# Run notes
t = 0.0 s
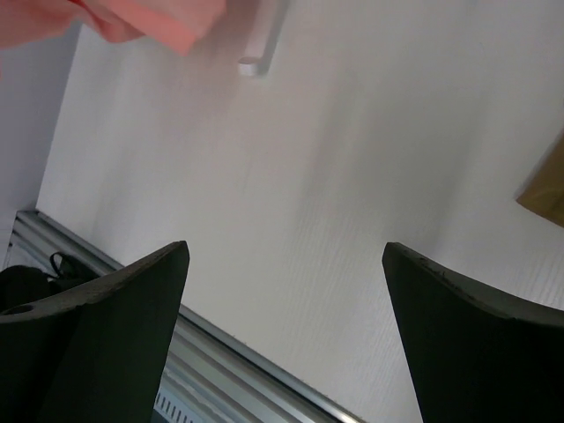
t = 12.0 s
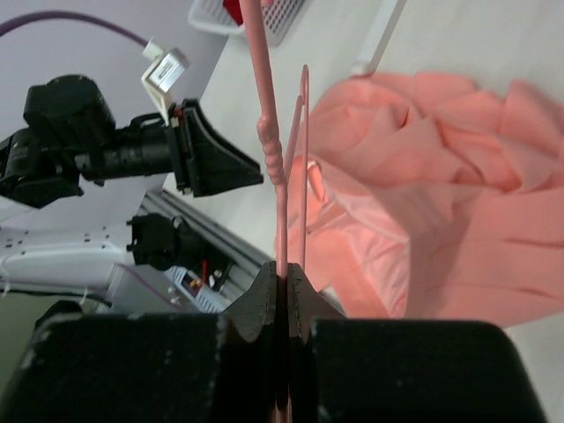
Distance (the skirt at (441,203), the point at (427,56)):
250 mm
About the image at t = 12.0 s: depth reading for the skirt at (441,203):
355 mm
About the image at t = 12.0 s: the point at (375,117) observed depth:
465 mm
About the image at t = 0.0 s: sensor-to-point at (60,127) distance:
681 mm
